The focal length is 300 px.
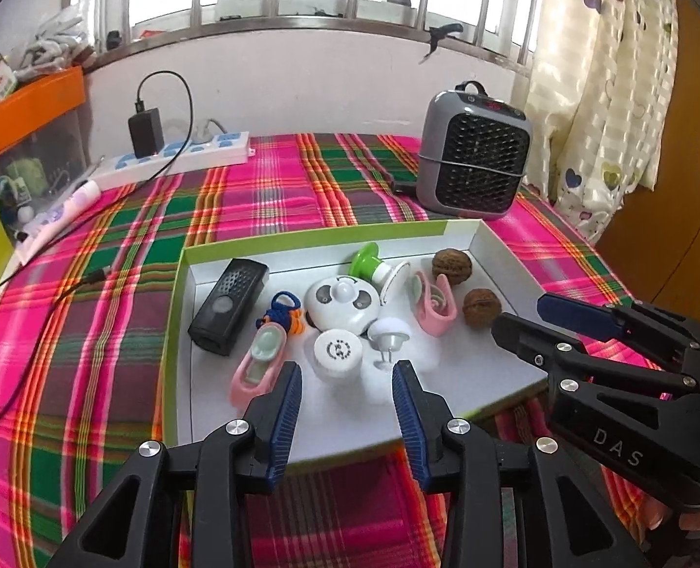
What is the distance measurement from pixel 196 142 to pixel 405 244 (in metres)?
0.331

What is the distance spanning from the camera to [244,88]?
0.433m

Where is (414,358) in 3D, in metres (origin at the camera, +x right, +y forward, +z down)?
(0.040, 0.180, 0.046)

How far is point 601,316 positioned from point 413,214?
208 mm

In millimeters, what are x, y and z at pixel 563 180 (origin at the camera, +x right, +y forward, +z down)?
(529, 578, -261)

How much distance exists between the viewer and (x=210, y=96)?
1.393 ft

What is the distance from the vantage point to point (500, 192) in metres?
0.276

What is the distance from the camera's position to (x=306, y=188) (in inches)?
12.57

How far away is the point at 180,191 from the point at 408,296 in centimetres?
28.5

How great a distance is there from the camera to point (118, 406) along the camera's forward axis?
131mm

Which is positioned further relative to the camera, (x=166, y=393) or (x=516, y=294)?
(x=516, y=294)

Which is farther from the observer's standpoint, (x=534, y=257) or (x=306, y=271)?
(x=534, y=257)

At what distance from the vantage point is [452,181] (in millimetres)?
269

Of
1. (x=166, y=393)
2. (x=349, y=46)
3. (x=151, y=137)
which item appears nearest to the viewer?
(x=166, y=393)

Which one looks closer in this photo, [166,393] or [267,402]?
[267,402]

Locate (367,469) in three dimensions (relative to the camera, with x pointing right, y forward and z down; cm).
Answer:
(0.9, 13.0, 9.3)

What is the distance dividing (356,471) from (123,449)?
0.431 feet

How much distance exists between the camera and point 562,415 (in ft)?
0.239

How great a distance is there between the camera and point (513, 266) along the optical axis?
8.34 inches

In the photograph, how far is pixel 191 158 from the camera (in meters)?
0.335

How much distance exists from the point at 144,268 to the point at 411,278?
221mm

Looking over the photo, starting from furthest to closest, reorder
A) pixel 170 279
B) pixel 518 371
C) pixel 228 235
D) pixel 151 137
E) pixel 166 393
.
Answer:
1. pixel 151 137
2. pixel 228 235
3. pixel 170 279
4. pixel 518 371
5. pixel 166 393

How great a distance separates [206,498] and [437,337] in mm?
171
